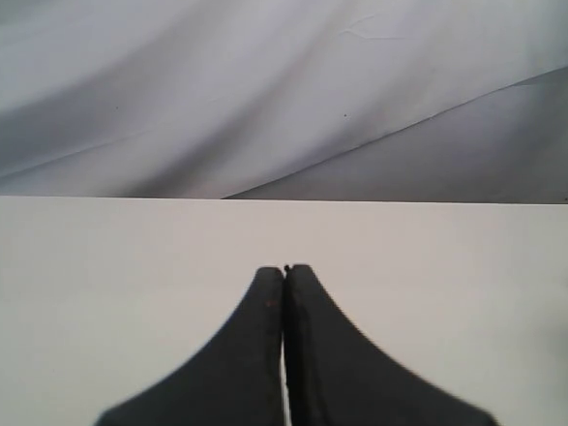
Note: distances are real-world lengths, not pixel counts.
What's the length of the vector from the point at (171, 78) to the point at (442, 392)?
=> ~86.0 cm.
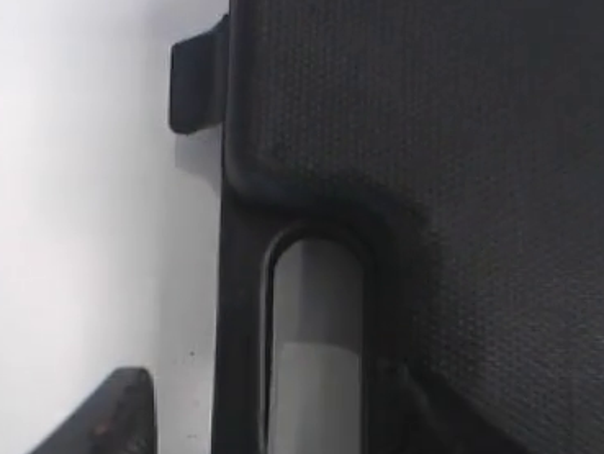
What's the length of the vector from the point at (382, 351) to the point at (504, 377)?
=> ~2.8 cm.
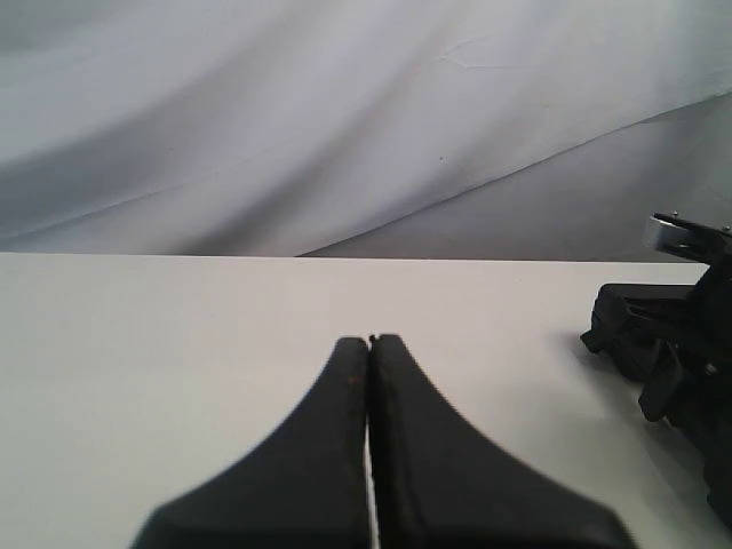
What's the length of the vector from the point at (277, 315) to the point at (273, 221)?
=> ~38.6 cm.
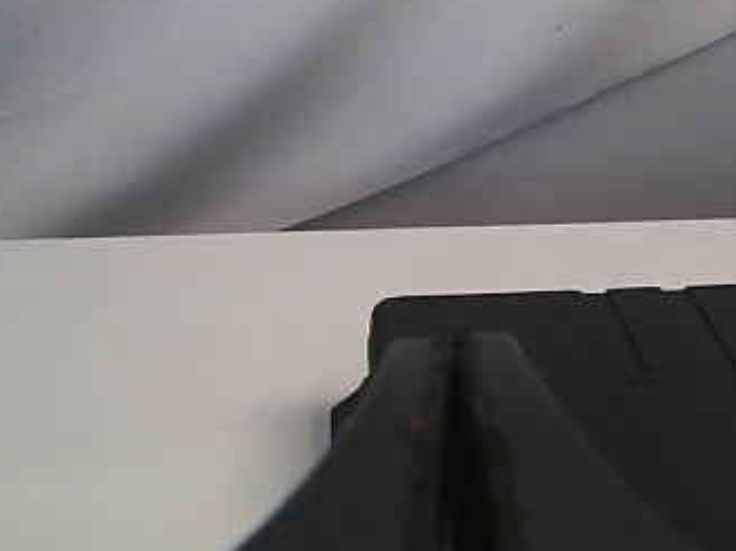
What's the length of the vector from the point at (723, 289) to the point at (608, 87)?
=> ~47.2 cm.
